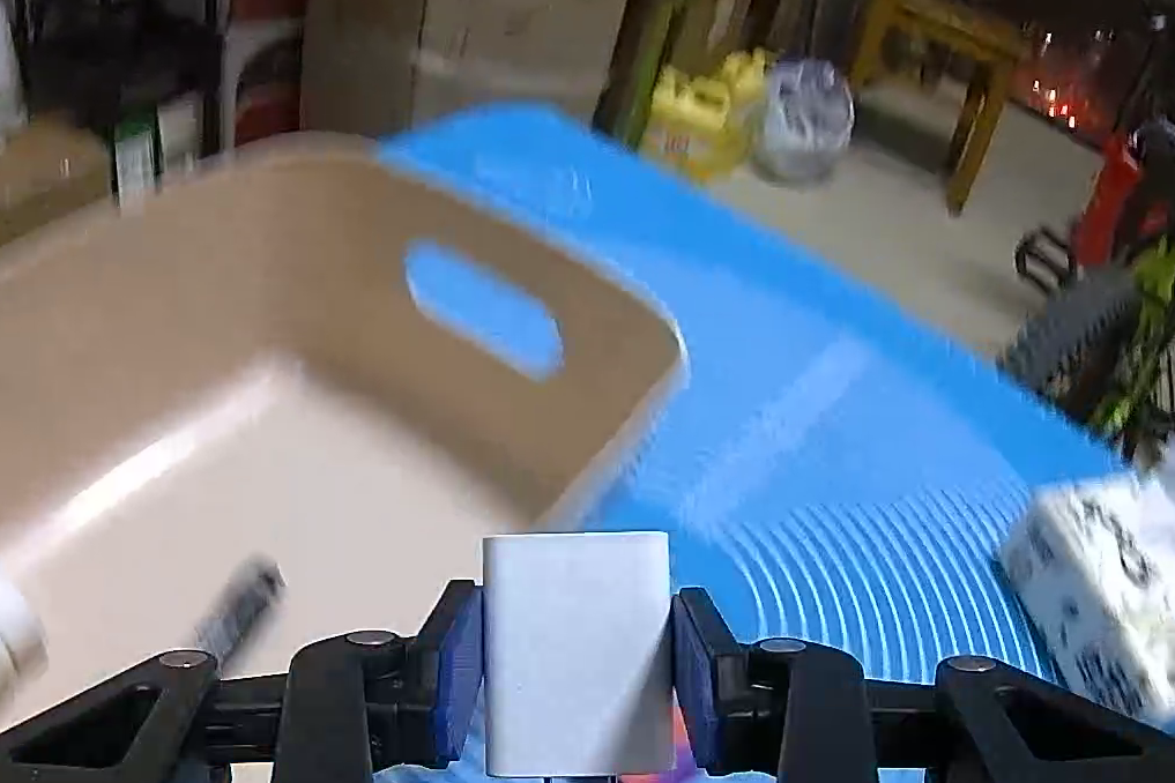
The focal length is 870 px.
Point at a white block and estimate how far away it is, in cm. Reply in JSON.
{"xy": [577, 653], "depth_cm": 12.7}
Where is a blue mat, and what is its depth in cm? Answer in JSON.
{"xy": [828, 454], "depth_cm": 46.1}
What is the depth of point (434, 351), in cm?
38.1
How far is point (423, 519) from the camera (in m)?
0.372
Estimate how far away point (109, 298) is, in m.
0.304
